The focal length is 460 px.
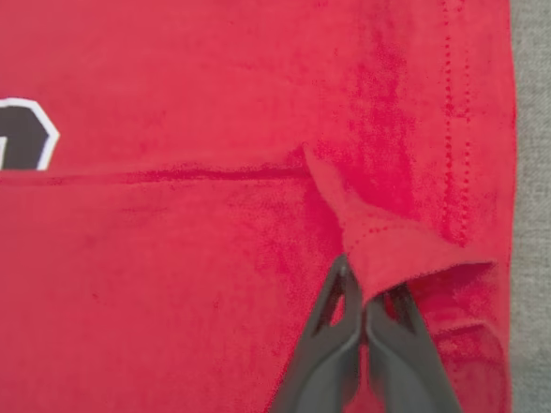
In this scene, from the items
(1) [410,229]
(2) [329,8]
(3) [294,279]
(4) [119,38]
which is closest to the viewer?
(1) [410,229]

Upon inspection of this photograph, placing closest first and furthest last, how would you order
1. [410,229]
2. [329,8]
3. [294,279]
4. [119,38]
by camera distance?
1. [410,229]
2. [294,279]
3. [329,8]
4. [119,38]

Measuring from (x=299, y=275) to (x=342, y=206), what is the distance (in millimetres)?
24

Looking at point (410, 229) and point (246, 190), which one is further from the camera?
point (246, 190)

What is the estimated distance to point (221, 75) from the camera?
152 millimetres

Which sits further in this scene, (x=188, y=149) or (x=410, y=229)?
(x=188, y=149)

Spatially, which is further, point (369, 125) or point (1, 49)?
point (1, 49)

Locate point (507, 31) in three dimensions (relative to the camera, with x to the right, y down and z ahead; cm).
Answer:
(6.3, -4.8, 12.0)

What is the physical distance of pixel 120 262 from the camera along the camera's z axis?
142 millimetres

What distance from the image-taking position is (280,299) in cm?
12.6

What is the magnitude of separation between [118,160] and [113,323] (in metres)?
0.05

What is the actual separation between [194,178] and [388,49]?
6.7cm

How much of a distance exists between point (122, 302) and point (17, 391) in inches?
1.64

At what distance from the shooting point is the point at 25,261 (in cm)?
15.2

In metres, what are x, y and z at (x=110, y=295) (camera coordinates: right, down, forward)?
(-0.048, 0.026, 0.141)

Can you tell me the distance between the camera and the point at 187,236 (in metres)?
0.14

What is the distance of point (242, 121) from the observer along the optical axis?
0.14 metres

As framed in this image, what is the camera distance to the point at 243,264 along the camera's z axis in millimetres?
131

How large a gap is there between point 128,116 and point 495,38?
0.11m

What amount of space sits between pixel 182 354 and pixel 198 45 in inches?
3.81

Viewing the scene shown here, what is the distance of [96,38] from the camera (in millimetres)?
170

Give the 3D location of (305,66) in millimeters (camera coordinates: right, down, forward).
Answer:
(9, -43, 144)

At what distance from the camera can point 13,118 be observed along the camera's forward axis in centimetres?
17.0
